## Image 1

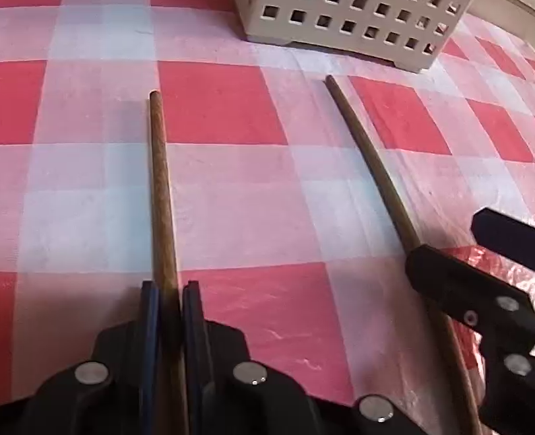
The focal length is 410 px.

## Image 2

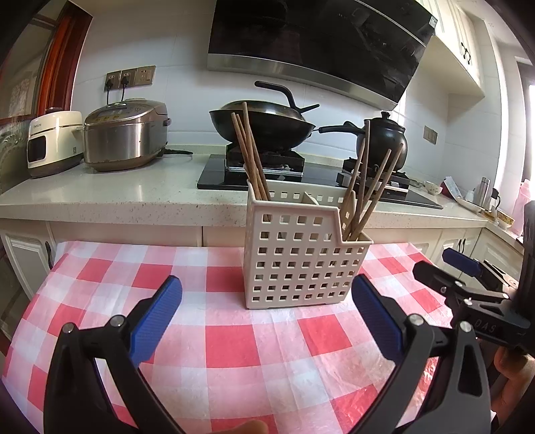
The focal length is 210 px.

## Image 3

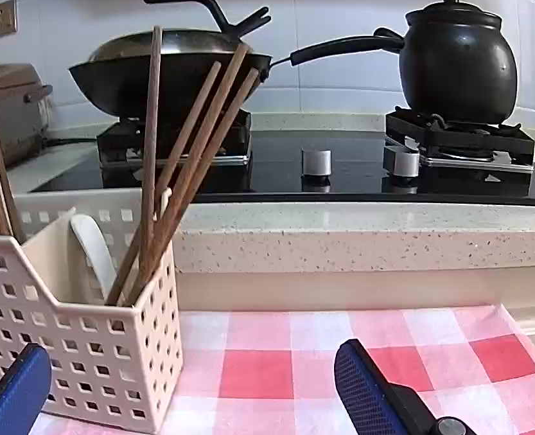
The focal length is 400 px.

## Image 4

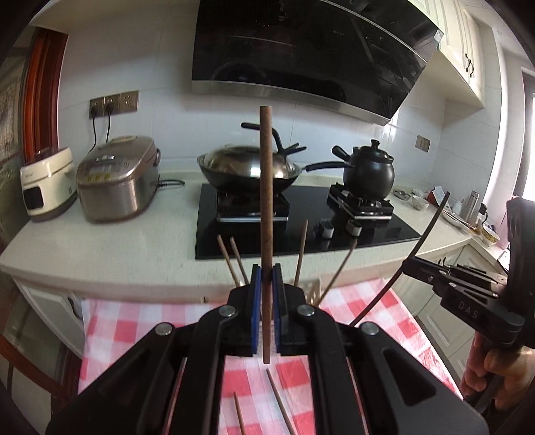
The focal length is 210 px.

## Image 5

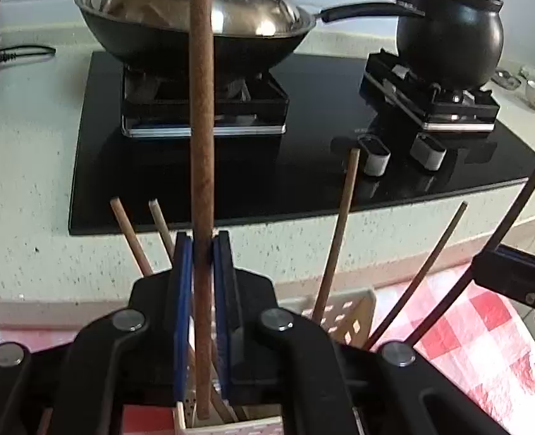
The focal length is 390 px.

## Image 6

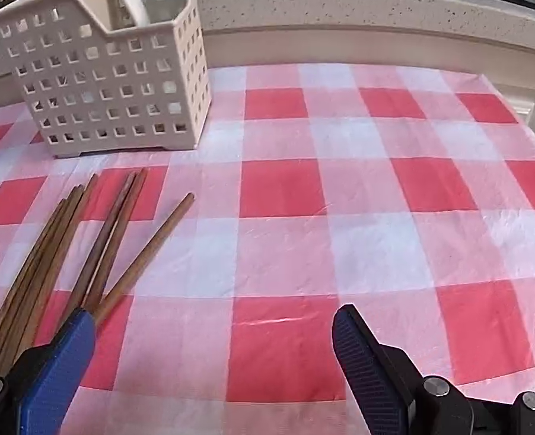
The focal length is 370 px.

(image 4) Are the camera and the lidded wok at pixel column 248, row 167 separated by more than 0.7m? no
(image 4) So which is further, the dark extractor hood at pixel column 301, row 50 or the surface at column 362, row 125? the surface at column 362, row 125
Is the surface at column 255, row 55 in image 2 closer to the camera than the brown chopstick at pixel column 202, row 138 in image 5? no
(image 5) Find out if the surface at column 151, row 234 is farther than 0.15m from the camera yes
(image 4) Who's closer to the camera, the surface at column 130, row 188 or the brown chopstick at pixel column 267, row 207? the brown chopstick at pixel column 267, row 207
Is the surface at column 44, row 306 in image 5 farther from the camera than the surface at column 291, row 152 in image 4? no
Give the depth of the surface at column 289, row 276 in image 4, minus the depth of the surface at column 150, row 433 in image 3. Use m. 0.195m
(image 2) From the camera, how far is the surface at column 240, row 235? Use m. 0.361m
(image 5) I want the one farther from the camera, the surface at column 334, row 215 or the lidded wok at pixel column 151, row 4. the surface at column 334, row 215
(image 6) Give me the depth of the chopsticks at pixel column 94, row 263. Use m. 0.207m
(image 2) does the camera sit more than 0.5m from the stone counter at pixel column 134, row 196 no
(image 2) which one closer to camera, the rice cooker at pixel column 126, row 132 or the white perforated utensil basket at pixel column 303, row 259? the white perforated utensil basket
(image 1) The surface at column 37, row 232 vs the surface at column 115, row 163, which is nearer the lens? the surface at column 37, row 232
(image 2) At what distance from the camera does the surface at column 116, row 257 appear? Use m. 0.286m
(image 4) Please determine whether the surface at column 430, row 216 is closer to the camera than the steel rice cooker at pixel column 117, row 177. no
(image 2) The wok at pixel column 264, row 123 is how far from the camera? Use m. 0.445m
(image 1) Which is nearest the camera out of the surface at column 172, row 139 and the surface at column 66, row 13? the surface at column 172, row 139
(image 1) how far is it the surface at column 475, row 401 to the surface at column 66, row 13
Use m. 0.288m
